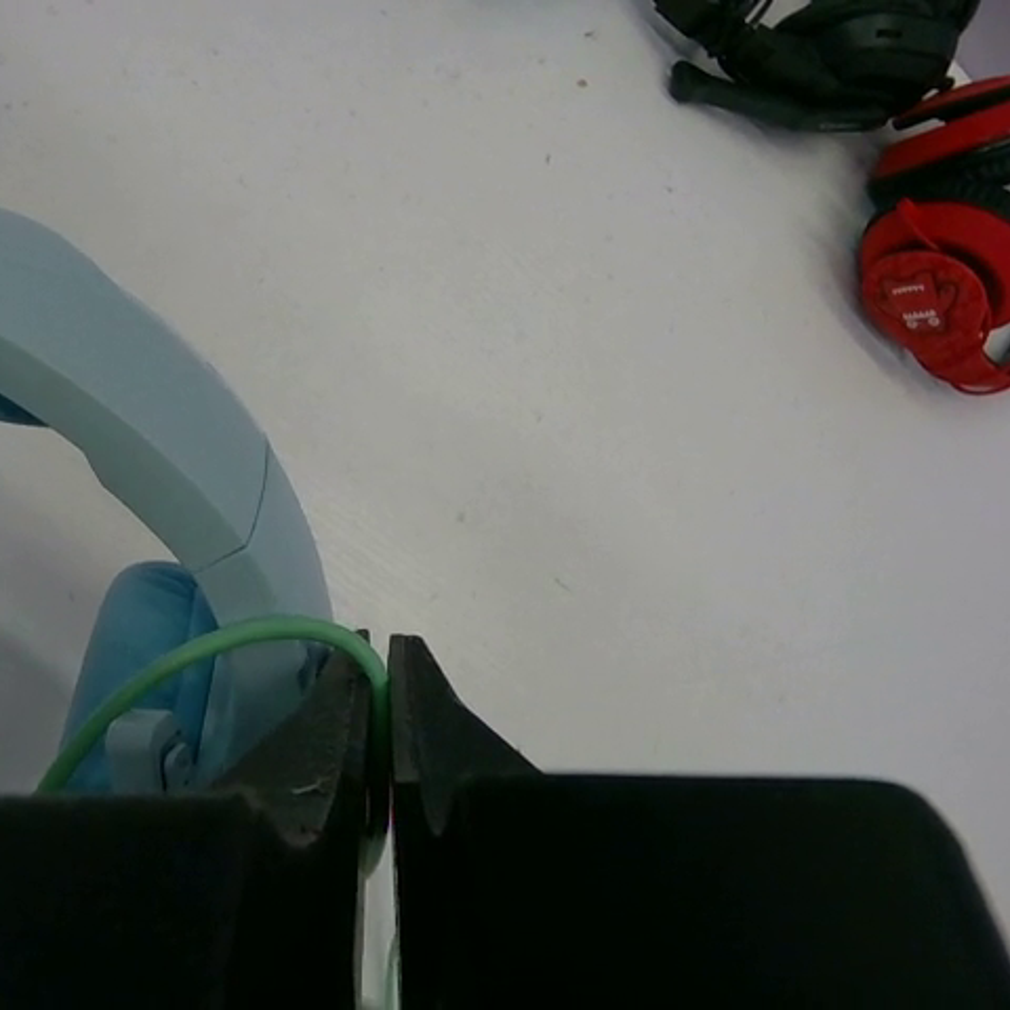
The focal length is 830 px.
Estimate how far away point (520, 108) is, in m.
0.401
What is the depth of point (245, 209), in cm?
35.5
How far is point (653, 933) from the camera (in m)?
0.030
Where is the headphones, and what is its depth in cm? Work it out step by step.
Location: (952, 247)
Endpoints: (953, 91), (953, 384)
Apparent size = 384 − 91 = 293 px
Actual size ≈ 15.0 cm
Depth = focal length × actual size ÷ apparent size = 830 × 15.0 ÷ 293 = 42.5 cm
